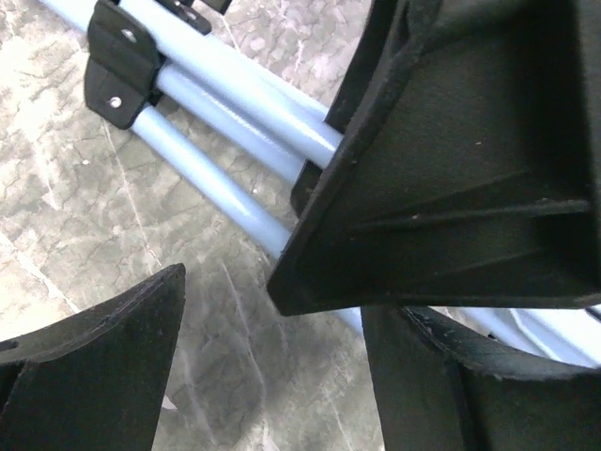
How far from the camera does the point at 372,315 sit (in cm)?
13.0

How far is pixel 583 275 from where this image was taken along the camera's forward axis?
83 mm

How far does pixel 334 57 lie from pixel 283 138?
11.6 cm

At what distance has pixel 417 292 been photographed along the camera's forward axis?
99mm

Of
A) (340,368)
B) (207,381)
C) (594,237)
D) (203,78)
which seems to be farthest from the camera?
(340,368)

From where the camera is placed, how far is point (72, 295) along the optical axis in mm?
156

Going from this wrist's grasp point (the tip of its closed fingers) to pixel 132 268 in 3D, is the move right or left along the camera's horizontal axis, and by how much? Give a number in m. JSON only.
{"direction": "left", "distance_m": 0.059}

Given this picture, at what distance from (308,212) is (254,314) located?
10.0cm

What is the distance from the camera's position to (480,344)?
82 mm

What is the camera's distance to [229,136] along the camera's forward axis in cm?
16.1

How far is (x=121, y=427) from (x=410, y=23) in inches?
4.05

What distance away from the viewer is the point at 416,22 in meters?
0.065

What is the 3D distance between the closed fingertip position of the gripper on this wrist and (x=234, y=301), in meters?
0.040

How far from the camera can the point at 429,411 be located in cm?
7.9

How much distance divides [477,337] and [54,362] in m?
0.082

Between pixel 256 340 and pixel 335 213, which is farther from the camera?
pixel 256 340

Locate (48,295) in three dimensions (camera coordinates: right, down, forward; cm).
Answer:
(-9.8, 2.7, 15.3)

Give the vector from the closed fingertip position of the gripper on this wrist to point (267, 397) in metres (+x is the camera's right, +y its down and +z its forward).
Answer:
(-0.004, 0.057, 0.027)

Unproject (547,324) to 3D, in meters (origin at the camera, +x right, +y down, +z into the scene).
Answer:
(0.099, 0.040, 0.163)

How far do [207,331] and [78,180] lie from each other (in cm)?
8.3

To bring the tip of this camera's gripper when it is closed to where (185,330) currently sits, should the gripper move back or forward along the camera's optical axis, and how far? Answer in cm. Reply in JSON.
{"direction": "forward", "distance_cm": 2.0}

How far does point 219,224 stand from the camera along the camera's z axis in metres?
0.186

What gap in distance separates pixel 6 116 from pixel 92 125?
0.033 m

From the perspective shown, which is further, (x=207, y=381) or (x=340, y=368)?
(x=340, y=368)

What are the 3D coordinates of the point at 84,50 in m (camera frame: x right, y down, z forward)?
(-0.098, -0.080, 0.181)

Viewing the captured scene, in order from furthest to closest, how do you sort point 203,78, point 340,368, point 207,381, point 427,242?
point 340,368 → point 207,381 → point 203,78 → point 427,242

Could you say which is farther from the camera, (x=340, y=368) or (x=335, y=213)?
(x=340, y=368)
